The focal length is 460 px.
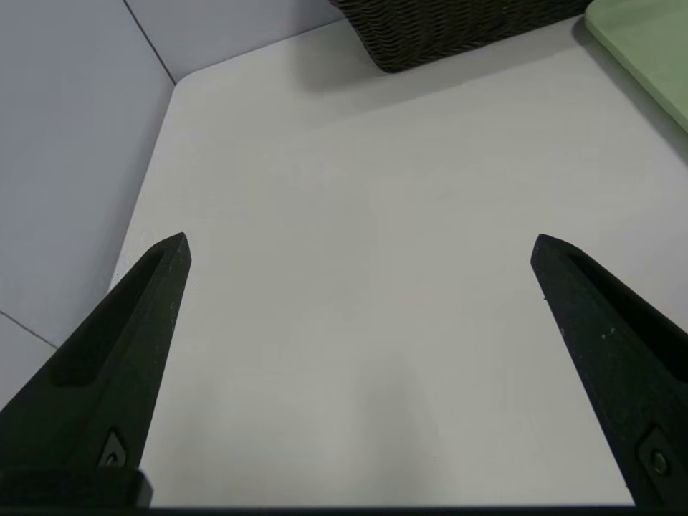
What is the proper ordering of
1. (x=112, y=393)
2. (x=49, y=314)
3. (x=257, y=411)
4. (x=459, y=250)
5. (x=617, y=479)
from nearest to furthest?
(x=112, y=393) → (x=617, y=479) → (x=257, y=411) → (x=459, y=250) → (x=49, y=314)

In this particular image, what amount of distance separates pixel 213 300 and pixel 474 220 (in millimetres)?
190

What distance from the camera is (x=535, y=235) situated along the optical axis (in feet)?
0.94

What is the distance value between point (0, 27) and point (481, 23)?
0.40 meters

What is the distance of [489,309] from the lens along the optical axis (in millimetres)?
264

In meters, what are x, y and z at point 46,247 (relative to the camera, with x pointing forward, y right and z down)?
(0.350, -0.233, -0.008)

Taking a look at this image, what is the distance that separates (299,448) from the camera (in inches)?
9.63

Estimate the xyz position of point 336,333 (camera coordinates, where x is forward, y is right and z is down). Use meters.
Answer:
(0.283, -0.005, 0.046)

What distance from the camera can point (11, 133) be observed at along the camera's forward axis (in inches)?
13.31

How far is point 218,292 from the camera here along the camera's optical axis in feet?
1.10

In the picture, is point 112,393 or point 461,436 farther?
point 461,436

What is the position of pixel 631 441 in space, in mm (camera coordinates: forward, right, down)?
(85, 52, 33)

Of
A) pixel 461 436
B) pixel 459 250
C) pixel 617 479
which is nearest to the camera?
pixel 617 479

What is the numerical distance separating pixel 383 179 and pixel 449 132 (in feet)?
0.22

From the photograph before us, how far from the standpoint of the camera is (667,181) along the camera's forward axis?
28.4 cm

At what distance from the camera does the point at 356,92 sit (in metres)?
0.45

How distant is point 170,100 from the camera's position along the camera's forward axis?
56.6 centimetres

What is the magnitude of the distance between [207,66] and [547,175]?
18.25 inches

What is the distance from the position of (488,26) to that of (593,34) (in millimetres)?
85

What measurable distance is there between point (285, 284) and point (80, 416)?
25.4 centimetres

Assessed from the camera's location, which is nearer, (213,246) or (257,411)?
(257,411)

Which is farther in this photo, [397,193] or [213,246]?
[213,246]

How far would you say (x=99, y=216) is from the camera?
41.6 cm
